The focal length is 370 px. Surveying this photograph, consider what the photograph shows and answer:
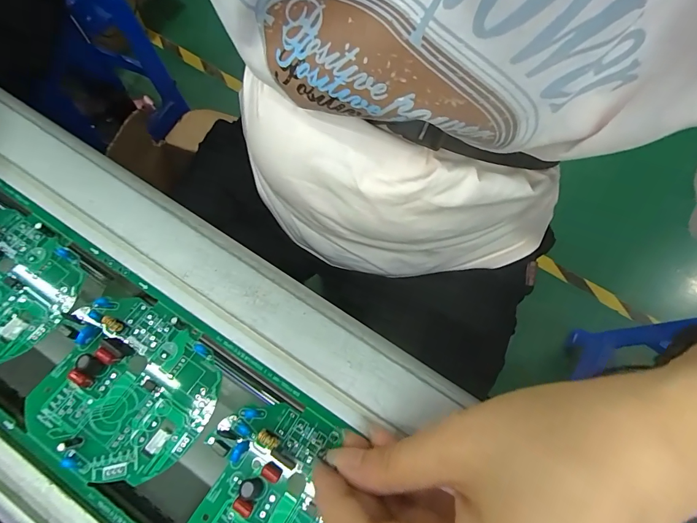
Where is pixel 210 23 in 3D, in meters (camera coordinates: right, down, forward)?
(-0.492, -0.845, 1.326)

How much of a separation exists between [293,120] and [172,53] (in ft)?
4.216

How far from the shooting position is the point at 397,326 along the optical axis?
1.431 feet

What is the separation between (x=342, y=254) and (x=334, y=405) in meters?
0.191

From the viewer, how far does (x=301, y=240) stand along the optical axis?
0.380 meters

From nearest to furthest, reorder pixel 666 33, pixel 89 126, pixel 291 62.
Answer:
1. pixel 666 33
2. pixel 291 62
3. pixel 89 126

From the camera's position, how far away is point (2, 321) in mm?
206

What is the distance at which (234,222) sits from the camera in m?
0.392

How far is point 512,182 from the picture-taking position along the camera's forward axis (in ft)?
0.888

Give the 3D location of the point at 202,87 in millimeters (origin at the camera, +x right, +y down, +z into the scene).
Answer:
(-506, -601, 1289)

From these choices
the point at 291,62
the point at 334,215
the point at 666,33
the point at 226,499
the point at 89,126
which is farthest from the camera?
the point at 89,126

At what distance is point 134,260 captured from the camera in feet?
0.724

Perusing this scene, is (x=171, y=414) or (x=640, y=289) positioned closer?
(x=171, y=414)

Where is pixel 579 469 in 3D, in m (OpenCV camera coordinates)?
(0.070, 0.063, 0.113)

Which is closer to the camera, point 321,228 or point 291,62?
point 291,62

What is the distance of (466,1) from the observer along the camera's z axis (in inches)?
5.53

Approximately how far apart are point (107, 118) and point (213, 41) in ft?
1.630

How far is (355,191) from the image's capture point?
0.909 feet

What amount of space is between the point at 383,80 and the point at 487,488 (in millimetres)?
176

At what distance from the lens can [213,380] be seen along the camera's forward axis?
20.4 cm

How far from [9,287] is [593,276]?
3.871 ft

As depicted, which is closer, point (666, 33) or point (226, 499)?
point (666, 33)

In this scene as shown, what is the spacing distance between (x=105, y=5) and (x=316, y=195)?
0.810 metres
